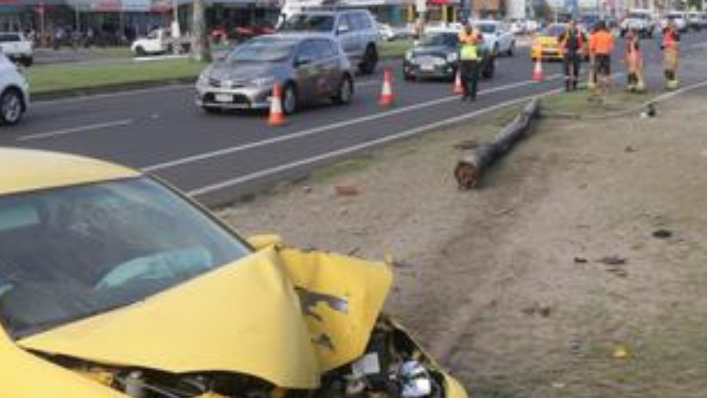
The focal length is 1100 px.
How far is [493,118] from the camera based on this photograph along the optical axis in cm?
2038

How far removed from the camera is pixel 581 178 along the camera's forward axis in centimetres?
1299

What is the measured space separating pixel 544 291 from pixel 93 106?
54.3 feet

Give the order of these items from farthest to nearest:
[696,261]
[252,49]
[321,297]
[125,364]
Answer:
[252,49] > [696,261] > [321,297] > [125,364]

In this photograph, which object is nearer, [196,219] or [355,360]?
[355,360]

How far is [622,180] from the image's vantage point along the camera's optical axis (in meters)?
12.7

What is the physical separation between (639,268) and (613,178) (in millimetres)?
4554

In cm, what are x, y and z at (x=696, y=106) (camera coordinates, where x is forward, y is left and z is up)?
(2218, -709, 190)

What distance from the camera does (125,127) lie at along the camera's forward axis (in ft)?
61.0

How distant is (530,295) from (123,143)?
32.6ft

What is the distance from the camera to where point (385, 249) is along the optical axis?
9.27m

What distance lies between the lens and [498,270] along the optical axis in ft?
27.9

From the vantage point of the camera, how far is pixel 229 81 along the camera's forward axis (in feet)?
67.1

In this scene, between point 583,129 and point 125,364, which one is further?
point 583,129

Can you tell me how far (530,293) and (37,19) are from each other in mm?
67093

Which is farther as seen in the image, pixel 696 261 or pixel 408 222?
pixel 408 222

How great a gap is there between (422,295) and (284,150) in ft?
27.7

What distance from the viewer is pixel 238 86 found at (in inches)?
802

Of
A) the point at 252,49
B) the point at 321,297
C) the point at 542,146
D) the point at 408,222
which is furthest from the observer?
the point at 252,49

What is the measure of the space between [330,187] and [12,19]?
2402 inches

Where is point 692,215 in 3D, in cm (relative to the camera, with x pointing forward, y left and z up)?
(1056, -332, -16)

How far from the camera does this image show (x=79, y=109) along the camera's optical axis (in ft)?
73.3

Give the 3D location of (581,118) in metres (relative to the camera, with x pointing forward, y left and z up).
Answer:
(19.50, -4.11, 1.45)
